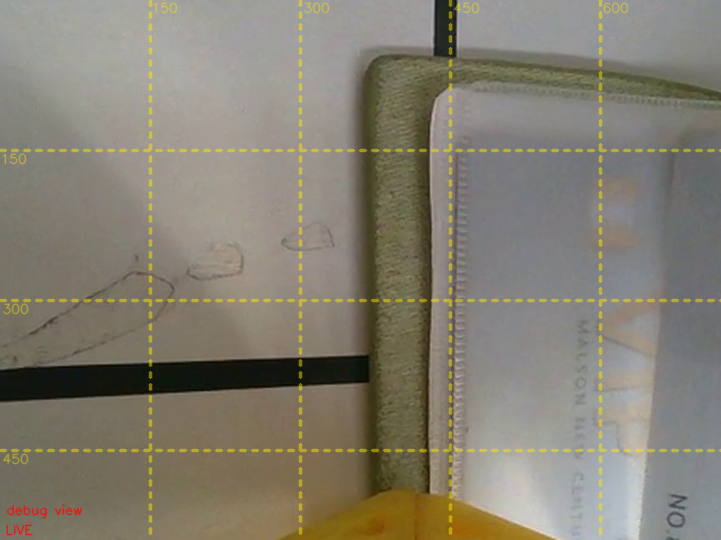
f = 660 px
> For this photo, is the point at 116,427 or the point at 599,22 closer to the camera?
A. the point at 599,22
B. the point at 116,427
B.
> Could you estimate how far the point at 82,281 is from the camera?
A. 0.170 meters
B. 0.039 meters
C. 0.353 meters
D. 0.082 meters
D.
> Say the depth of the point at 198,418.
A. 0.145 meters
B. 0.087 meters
B.
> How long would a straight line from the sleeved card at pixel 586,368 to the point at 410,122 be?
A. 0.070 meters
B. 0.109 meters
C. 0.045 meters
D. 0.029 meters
C.
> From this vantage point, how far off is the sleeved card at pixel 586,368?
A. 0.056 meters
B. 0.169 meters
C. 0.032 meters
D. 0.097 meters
D.
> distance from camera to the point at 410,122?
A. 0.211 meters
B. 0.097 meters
B.
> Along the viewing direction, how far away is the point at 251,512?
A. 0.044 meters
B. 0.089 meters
B.
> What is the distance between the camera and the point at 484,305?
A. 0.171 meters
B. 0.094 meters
B.
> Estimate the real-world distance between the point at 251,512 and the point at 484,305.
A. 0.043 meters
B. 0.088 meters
A.
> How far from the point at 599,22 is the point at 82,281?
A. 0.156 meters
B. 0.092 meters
B.
